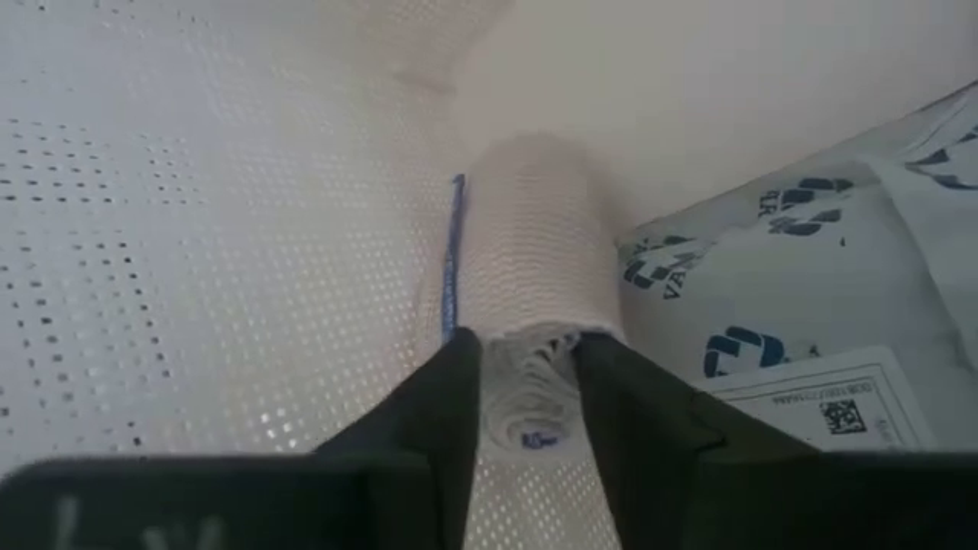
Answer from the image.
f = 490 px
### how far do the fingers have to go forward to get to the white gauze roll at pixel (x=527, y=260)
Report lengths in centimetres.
Something like 0.9 centimetres.

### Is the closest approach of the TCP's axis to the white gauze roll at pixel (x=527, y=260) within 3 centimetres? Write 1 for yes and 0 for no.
1

